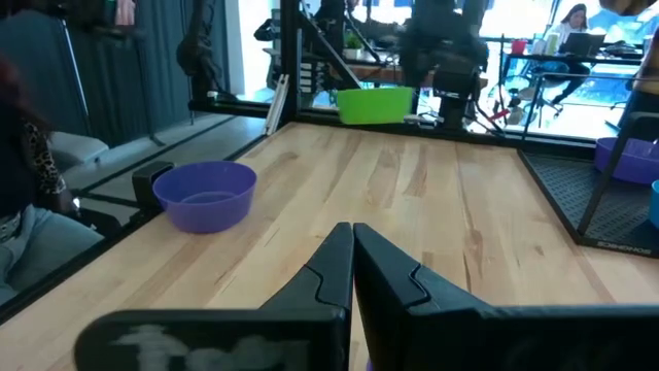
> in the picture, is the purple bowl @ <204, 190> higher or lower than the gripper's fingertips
In the picture, the purple bowl @ <204, 190> appears higher than the gripper's fingertips.
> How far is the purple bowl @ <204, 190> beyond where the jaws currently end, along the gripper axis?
Looks like 0.325 m.
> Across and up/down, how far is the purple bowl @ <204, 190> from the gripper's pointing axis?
Shift 0.179 m left and 0.112 m down.
